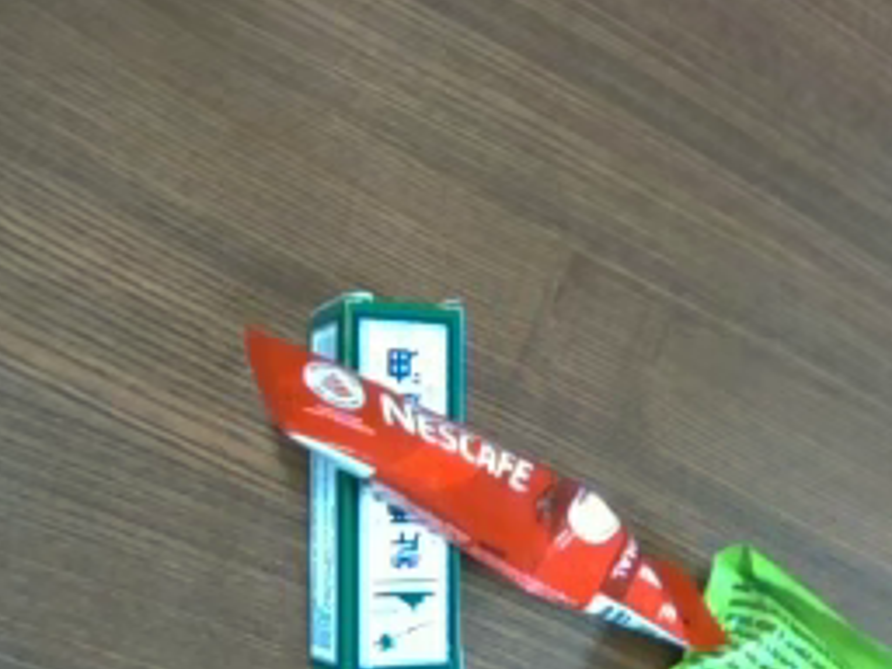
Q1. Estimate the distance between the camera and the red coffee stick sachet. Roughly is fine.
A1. 28 cm.

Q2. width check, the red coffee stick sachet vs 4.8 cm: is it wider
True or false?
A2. False.

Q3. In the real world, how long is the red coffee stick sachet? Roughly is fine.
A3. 15 cm.

